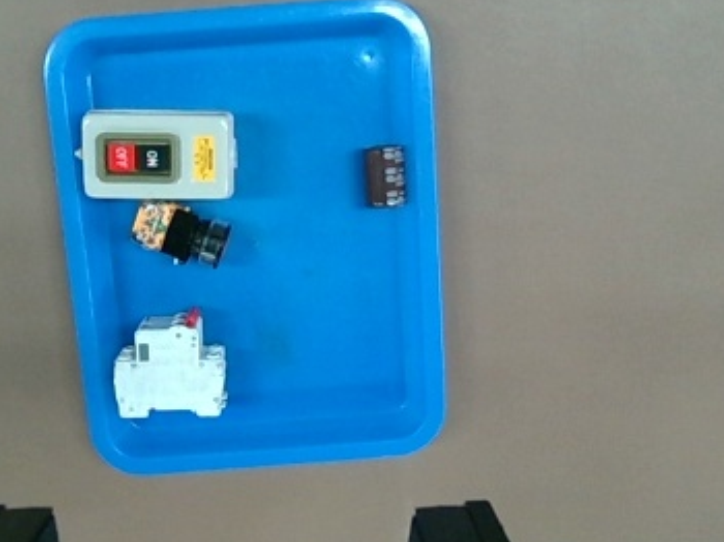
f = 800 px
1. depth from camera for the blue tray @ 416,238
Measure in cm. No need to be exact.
58
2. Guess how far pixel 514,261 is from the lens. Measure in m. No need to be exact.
0.62
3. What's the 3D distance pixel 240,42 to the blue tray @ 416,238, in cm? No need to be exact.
19
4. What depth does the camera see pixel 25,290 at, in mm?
583
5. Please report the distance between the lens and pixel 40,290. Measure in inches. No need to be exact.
23
